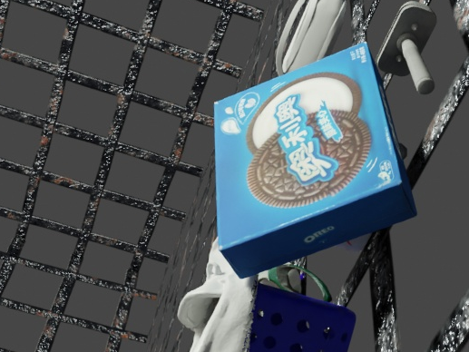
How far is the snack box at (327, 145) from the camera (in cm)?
89.1
